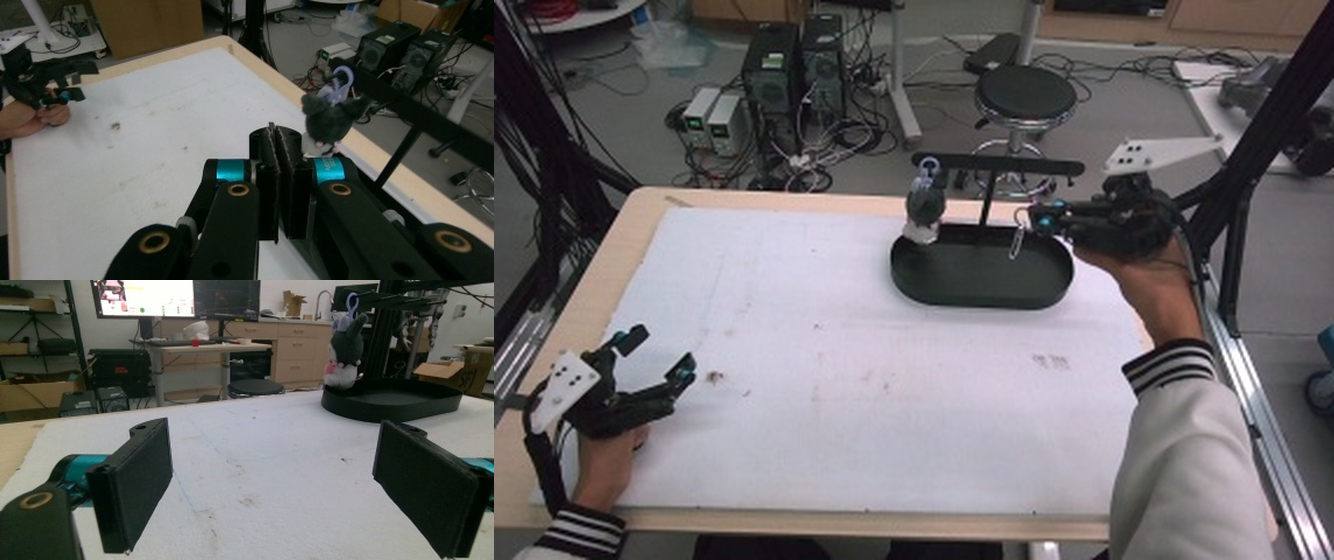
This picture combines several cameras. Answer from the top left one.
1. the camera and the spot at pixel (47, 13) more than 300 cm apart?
no
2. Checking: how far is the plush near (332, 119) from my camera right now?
33.3 cm
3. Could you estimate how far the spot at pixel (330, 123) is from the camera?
33.4 cm
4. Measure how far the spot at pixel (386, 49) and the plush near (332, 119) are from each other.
130.5 cm
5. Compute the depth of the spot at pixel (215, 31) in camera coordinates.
217.8 cm
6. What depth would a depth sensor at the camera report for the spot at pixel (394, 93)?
26.4 cm
